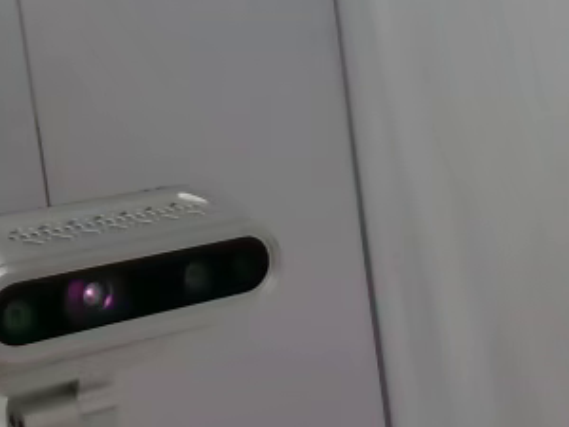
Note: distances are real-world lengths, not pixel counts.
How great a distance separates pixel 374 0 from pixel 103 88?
253 millimetres

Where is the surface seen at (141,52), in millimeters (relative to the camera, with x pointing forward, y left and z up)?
(991, 123, 139)

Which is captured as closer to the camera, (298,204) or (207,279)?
(207,279)

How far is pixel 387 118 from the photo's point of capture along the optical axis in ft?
3.377

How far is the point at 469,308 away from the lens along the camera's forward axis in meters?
0.934

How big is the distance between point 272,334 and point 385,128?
21.3 cm

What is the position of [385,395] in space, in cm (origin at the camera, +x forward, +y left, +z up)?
(109.0, -9.6, -17.3)

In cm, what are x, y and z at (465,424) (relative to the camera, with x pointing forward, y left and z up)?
(97.1, -15.3, -17.8)

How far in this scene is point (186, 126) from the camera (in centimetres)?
100.4

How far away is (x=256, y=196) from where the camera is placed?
1024 millimetres

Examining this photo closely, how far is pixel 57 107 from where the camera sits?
974 millimetres

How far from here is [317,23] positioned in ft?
3.380

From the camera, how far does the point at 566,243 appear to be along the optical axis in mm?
786

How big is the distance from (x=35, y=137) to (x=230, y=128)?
0.548 ft

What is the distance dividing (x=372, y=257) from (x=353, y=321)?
7.0 centimetres

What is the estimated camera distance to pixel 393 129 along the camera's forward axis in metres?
1.024

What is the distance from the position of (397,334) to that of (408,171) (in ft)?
0.548

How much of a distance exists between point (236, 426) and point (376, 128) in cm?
29.8

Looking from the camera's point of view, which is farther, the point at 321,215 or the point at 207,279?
the point at 321,215

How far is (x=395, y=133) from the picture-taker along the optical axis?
1.021 m
